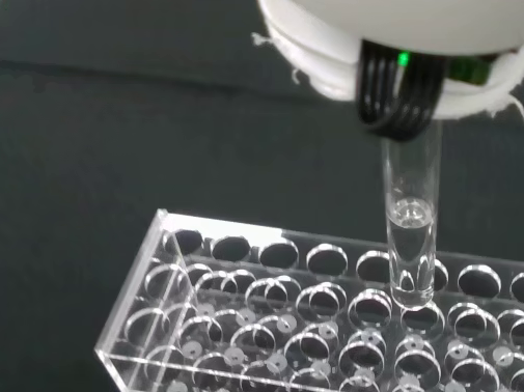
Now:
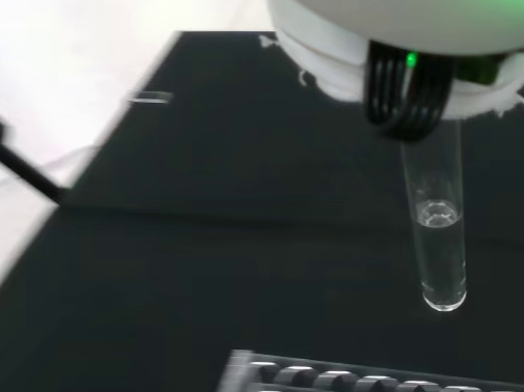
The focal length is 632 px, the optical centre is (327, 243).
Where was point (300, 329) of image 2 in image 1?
[241, 198]
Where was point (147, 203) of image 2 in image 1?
[65, 50]
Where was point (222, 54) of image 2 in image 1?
out of view
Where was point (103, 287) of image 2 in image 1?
[3, 141]
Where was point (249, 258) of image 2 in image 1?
[185, 117]
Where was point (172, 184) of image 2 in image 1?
[97, 29]
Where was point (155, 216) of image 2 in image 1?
[73, 64]
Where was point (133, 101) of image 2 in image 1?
out of view
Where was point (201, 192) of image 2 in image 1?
[131, 40]
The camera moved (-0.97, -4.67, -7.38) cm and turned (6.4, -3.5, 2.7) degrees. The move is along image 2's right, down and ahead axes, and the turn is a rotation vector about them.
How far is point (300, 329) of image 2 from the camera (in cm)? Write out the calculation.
Same point in image 1: (241, 198)
Lens distortion: small
Corrected for the turn = (241, 198) rotated by (-6.4, 3.5, -2.7) degrees = (280, 272)
Parallax in y = 272 - 329 = -57 px
Pixels from centre = 272 - 243 = 29 px
Depth = (focal length * move down - pixels from centre * move ahead) / parallax = (632 * (-4.67) - 29 * (-7.38)) / (-57) = (-2951.44 - (-214.02)) / (-57) = -2737.42 / (-57) = 48.0 cm
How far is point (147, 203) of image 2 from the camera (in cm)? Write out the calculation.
Same point in image 1: (65, 50)
Lens distortion: small
Corrected for the turn = (65, 50) rotated by (-6.4, 3.5, -2.7) degrees = (109, 139)
Parallax in y = 139 - 203 = -64 px
Pixels from centre = 139 - 243 = -104 px
Depth = (focal length * move down - pixels from centre * move ahead) / parallax = (632 * (-4.67) - (-104) * (-7.38)) / (-64) = (-2951.44 - 767.52) / (-64) = -3718.96 / (-64) = 58.1 cm
